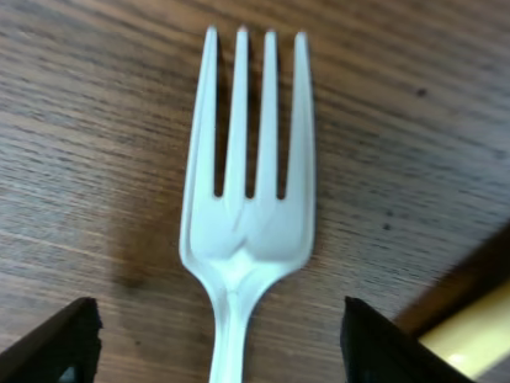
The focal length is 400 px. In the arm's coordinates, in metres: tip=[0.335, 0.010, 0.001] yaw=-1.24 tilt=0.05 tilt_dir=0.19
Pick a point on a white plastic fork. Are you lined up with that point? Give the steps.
White plastic fork: at (248, 237)
Going straight down, the gripper lands at: (218, 292)
Offset right in the picture: about 0.007 m
Offset up in the picture: about 0.017 m
Picture right, in the arm's axes = (cos(yaw), sin(yaw)) = (cos(-1.24), sin(-1.24)) = (0.325, -0.946)
Picture up, in the arm's axes = (-sin(yaw), cos(yaw)) = (0.946, 0.325)
Move = offset right * picture right + offset up * picture up = 0.007 * (0.325, -0.946) + 0.017 * (0.946, 0.325) = (0.018, -0.001) m
Goal = tip + move = (0.335, 0.010) + (0.018, -0.001) = (0.353, 0.009) m
Length of the move = sqrt(0.018^2 + (-0.001)^2) = 0.018 m
Lined up (within 0.02 m)? 0.018 < 0.02, so yes
